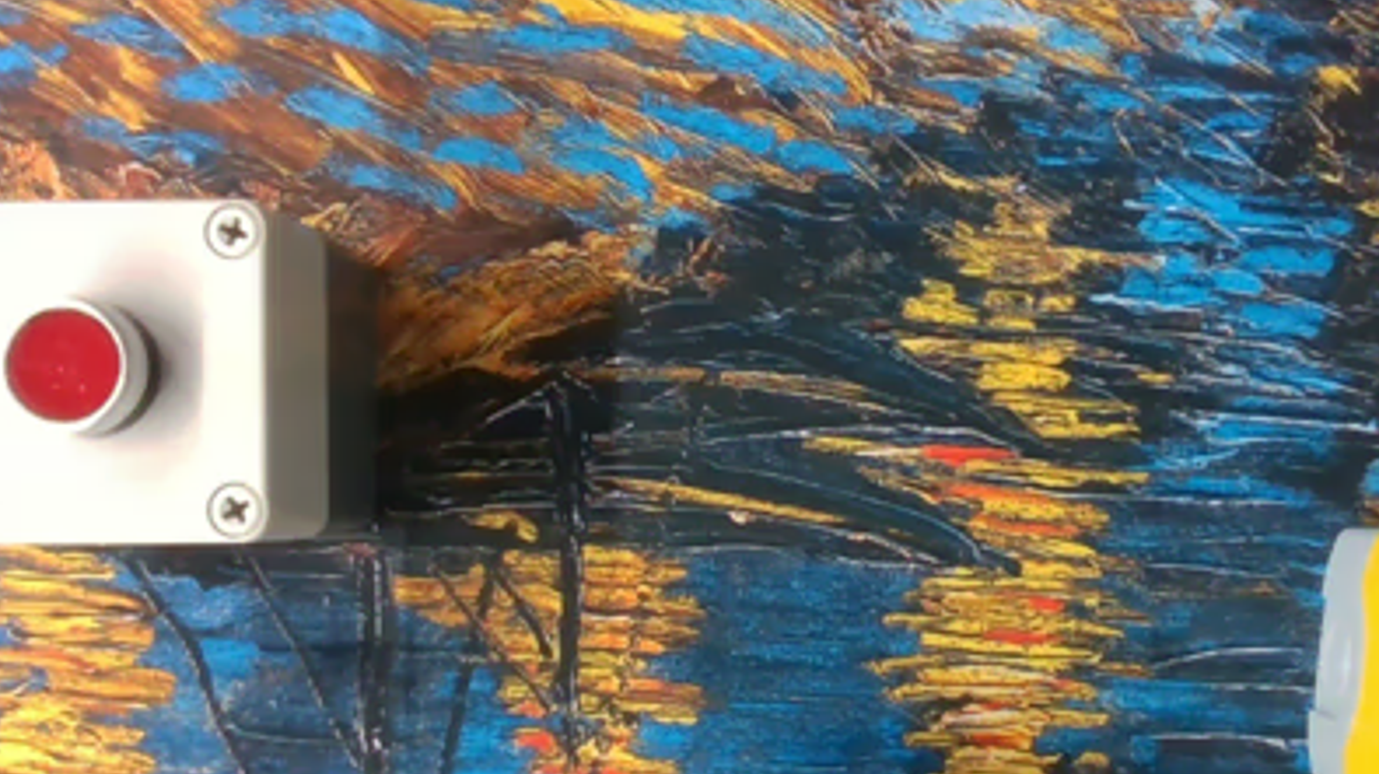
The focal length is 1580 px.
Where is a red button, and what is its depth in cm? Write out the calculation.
Pixel: (64, 358)
Endpoints: (8, 365), (124, 365)
Size in pixels = 124 - 8 = 116 px
Real size ≈ 2.3 cm
Depth = focal length × real size / size in pixels = 1580 × 2.3 / 116 = 31.3 cm
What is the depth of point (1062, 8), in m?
0.426
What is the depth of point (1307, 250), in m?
0.428
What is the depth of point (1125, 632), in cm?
42.7
